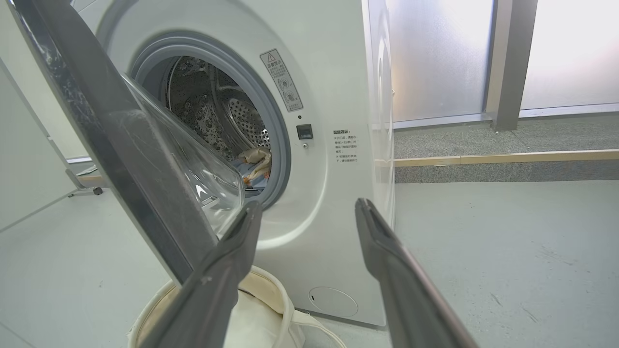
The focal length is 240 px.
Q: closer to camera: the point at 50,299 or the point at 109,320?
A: The point at 109,320 is closer to the camera.
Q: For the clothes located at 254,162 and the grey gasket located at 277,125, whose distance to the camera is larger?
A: Looks like the clothes.
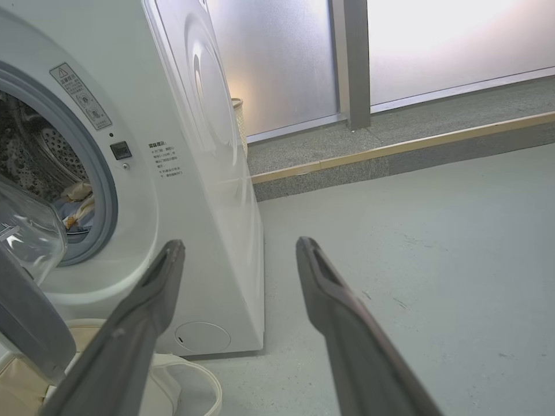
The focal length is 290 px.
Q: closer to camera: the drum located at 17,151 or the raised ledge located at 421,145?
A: The drum is closer to the camera.
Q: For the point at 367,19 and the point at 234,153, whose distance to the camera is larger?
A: Looks like the point at 367,19.
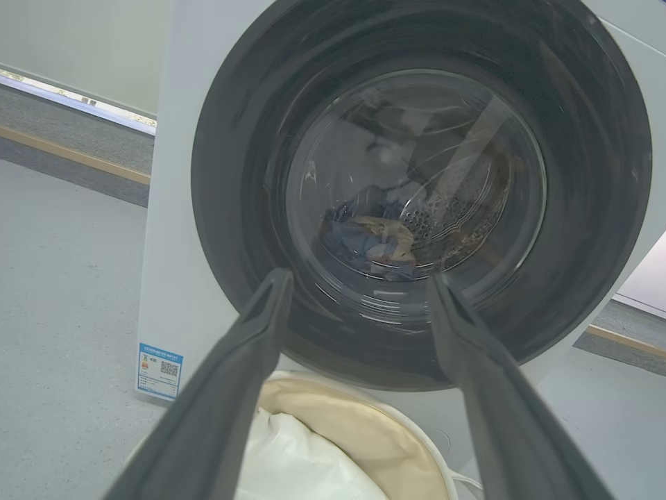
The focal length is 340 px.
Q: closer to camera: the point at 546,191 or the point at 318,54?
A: The point at 318,54 is closer to the camera.
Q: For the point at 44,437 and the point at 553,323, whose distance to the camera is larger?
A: Looks like the point at 44,437.
